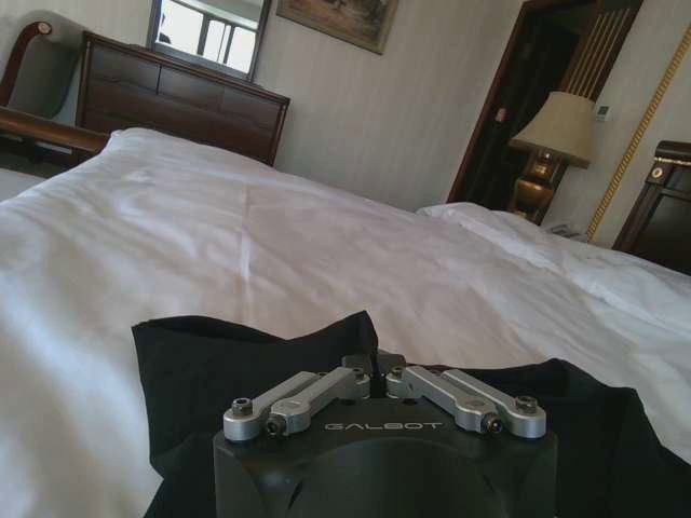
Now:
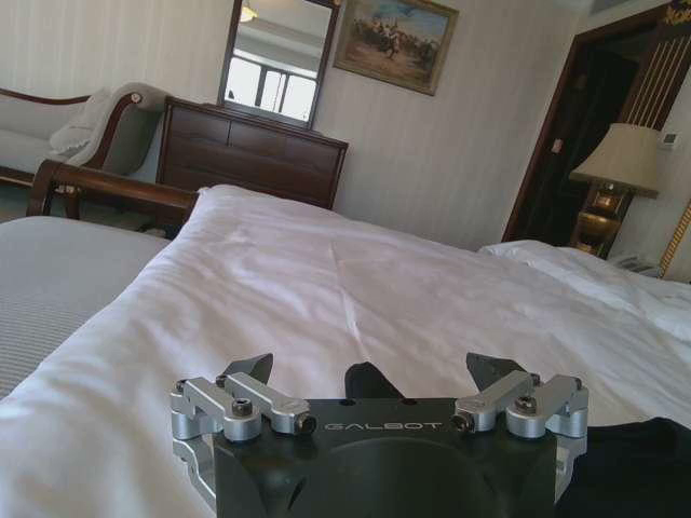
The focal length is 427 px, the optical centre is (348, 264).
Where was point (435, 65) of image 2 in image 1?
[384, 21]
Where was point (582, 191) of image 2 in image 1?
[523, 161]
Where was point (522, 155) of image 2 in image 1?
[467, 123]
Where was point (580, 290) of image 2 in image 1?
[508, 250]
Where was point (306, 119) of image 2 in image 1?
[246, 70]
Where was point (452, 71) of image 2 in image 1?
[401, 30]
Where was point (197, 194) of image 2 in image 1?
[107, 137]
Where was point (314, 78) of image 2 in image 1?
[257, 28]
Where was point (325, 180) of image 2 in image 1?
[265, 137]
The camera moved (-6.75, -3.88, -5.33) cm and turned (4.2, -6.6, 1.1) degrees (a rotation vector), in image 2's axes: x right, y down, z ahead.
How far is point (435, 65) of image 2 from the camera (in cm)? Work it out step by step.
In image 1: (384, 21)
Lens distortion: small
Without the rotation = (384, 21) rotated by (-4.2, 6.6, -1.1) degrees = (428, 56)
Disparity in y = 56 − 65 = -9 px, too small to triangulate
Depth ≈ 317.4 cm
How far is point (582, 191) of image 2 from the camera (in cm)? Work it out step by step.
In image 1: (523, 161)
Lens distortion: small
Without the rotation = (523, 161) rotated by (-4.2, 6.6, -1.1) degrees = (578, 185)
Disparity in y = 185 − 191 = -6 px, too small to triangulate
Depth ≈ 334.0 cm
